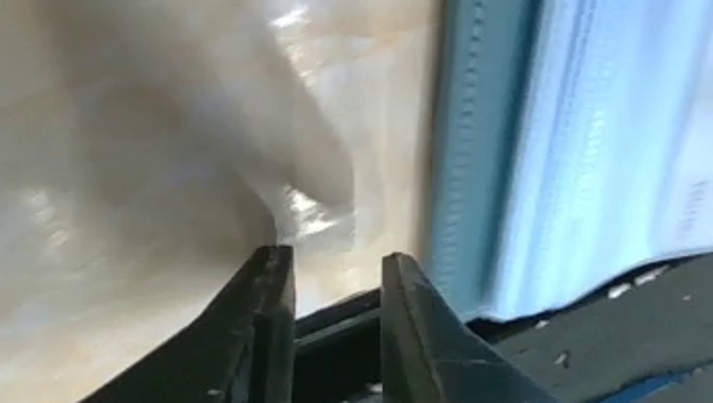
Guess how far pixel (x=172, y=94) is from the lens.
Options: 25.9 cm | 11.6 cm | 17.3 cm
11.6 cm
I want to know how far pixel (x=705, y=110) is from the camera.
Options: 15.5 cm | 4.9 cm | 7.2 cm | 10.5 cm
15.5 cm
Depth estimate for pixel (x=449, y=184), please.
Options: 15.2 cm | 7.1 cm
15.2 cm
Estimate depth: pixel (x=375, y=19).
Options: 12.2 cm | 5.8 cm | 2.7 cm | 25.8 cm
12.2 cm
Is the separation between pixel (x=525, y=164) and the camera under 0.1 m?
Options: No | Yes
No
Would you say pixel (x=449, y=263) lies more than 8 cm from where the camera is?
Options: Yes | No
Yes
